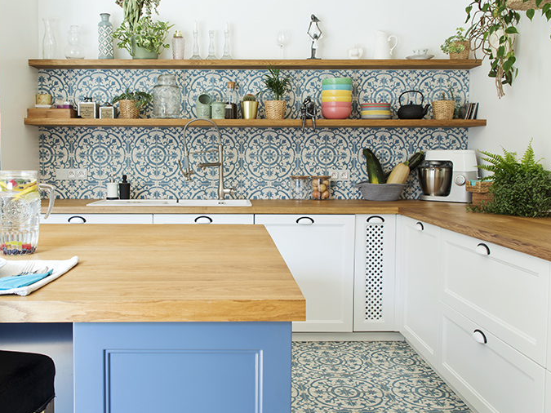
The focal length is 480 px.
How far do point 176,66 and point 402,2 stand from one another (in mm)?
1708

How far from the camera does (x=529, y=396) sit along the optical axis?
5.78 ft

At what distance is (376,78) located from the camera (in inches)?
143

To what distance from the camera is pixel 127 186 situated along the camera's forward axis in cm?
341

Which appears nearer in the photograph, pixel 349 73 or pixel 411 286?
pixel 411 286

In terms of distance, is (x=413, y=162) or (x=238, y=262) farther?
(x=413, y=162)

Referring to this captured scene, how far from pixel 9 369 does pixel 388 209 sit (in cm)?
243

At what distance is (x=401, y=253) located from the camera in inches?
121

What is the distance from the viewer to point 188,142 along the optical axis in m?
3.53

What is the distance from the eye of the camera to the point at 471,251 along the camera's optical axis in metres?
2.18

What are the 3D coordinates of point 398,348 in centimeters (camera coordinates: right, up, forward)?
(75, -87, 309)

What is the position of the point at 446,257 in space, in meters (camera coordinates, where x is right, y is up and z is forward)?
(0.82, -0.25, 2.45)

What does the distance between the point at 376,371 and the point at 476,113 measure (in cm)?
194

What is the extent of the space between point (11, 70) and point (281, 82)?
5.85 feet

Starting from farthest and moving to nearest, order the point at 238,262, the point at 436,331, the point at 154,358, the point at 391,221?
the point at 391,221
the point at 436,331
the point at 238,262
the point at 154,358

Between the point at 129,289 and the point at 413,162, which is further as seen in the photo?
the point at 413,162

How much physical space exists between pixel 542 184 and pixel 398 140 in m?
1.32

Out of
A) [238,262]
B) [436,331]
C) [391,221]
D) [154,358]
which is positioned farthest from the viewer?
[391,221]

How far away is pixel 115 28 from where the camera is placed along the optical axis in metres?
3.38

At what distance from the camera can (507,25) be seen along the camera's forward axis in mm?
3007

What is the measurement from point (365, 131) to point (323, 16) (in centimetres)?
89

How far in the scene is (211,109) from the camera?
133 inches

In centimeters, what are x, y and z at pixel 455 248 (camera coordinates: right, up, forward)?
(83, -19, 234)
